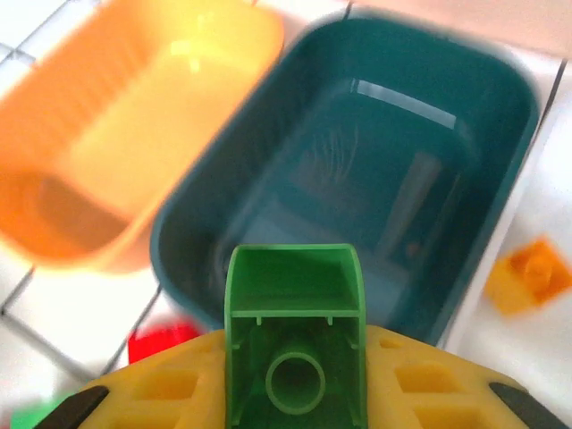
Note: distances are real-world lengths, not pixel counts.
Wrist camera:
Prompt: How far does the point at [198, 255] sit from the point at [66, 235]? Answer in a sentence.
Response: The point at [66, 235] and the point at [198, 255] sit about 117 mm from each other.

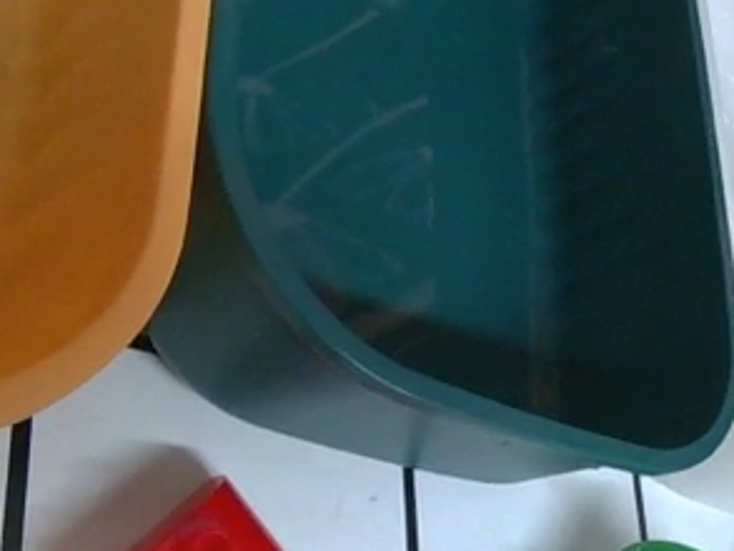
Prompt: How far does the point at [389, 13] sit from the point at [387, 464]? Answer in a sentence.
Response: The point at [387, 464] and the point at [389, 13] sit about 147 mm from each other.

